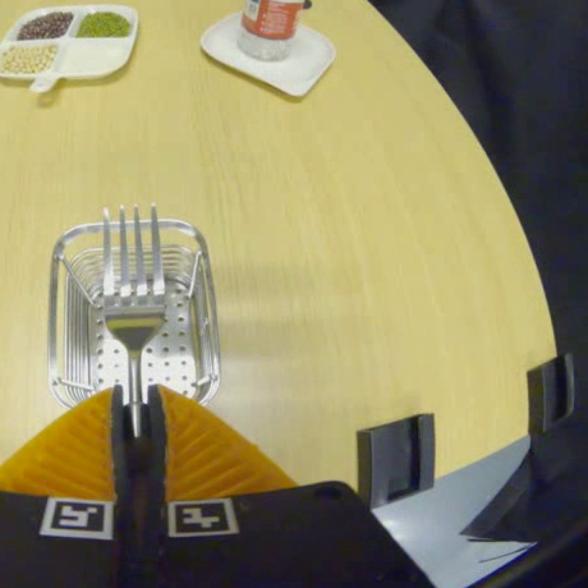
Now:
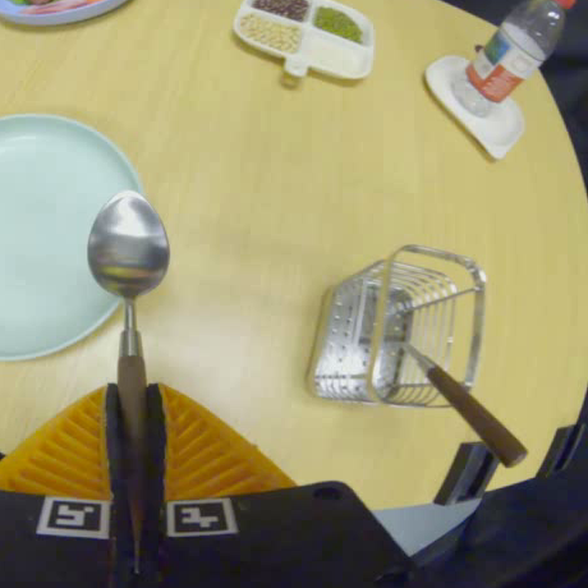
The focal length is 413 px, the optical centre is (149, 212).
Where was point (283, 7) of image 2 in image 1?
[44, 29]
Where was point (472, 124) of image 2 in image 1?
[263, 71]
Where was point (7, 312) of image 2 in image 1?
out of view
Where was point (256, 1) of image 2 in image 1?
[19, 33]
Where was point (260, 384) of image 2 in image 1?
[48, 403]
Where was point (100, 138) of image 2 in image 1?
out of view
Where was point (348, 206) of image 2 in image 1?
[110, 200]
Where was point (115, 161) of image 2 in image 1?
out of view
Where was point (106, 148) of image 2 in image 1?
out of view
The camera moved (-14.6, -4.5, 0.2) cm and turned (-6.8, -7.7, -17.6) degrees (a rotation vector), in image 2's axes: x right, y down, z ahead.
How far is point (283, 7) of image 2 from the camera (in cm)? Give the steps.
In image 1: (44, 29)
Lens distortion: too large to triangulate
Estimated depth ≈ 42.3 cm
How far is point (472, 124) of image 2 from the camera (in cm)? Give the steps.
In image 1: (263, 71)
Lens distortion: too large to triangulate
Estimated depth ≈ 34.8 cm
